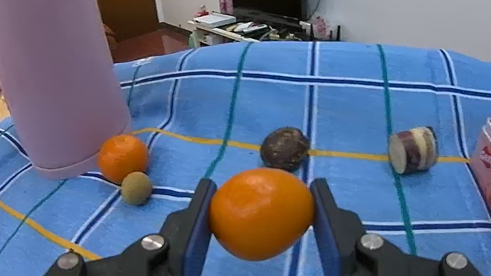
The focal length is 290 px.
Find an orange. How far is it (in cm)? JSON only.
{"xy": [261, 219], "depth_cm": 9.2}
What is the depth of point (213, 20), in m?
2.190
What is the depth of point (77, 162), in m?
0.246
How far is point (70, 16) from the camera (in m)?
0.209
